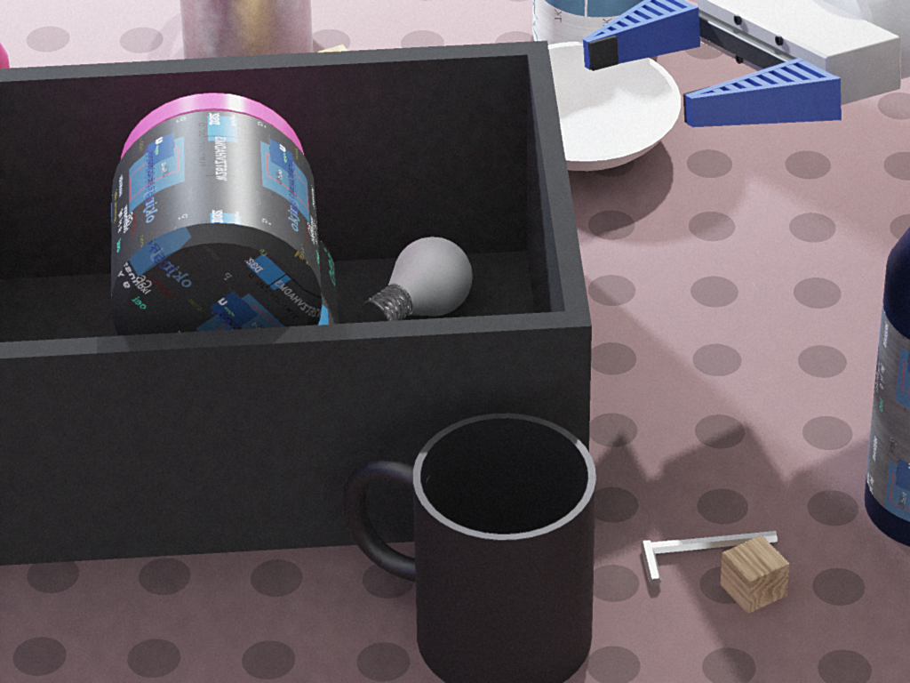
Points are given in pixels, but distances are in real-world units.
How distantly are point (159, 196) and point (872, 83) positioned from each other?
31.6 cm

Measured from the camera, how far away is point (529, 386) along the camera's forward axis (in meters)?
1.464

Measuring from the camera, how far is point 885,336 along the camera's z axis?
4.788ft

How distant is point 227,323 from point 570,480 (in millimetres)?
160

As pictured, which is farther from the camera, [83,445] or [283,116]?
[283,116]

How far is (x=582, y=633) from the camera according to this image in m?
1.450

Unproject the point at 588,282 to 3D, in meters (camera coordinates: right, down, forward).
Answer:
(0.064, -0.028, 1.649)

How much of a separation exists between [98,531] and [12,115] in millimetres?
210

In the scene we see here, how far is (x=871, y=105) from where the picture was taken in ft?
5.743

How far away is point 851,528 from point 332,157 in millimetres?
301

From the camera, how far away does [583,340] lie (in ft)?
4.752

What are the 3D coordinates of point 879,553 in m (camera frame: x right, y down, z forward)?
(0.185, 0.092, 1.511)

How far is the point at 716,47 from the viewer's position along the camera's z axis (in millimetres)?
1582

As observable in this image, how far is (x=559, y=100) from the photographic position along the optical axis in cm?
174.8

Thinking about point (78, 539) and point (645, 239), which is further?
point (645, 239)

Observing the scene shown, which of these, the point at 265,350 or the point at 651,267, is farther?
the point at 651,267

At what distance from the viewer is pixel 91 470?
147.7 centimetres

